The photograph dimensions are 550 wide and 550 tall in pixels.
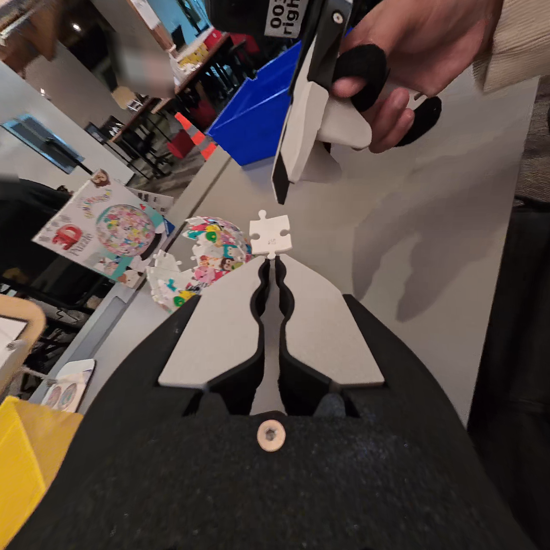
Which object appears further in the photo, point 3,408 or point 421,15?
point 3,408

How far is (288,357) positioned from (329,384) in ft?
0.04

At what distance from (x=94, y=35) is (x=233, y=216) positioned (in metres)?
7.75

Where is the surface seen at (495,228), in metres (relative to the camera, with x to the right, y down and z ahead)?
(0.183, -0.038, 0.192)

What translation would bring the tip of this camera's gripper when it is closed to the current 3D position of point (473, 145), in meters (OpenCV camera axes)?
(0.211, -0.127, 0.101)

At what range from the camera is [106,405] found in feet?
0.19

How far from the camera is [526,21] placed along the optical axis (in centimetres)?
14.6

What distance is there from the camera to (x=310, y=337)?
76mm

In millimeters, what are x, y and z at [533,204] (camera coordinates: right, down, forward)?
(300, -81, 268)

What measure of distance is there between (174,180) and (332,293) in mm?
4209

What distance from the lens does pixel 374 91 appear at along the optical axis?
15.2cm

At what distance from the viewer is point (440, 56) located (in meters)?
0.17

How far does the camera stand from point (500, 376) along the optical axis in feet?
0.64

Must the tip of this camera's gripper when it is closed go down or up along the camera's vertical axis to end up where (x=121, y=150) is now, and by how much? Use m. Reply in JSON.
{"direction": "up", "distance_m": 2.579}

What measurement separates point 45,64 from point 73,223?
7.35 meters

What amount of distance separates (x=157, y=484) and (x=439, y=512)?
0.05 metres

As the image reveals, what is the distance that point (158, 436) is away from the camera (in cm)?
4.9

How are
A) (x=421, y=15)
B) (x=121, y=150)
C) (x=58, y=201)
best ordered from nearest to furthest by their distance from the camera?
(x=421, y=15)
(x=58, y=201)
(x=121, y=150)

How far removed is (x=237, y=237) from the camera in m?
0.24

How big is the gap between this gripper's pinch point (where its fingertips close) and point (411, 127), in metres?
0.17

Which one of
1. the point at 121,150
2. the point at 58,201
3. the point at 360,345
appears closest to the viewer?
the point at 360,345

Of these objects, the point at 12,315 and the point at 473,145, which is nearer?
the point at 473,145

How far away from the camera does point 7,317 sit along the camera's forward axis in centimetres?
37.4

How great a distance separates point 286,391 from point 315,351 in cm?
16.8

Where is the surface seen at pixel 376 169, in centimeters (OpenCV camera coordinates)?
(13.4, -13.9, 30.6)

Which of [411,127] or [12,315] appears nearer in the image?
[411,127]

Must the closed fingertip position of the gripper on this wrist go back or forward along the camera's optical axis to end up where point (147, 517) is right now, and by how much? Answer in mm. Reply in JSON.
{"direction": "back", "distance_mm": 104}
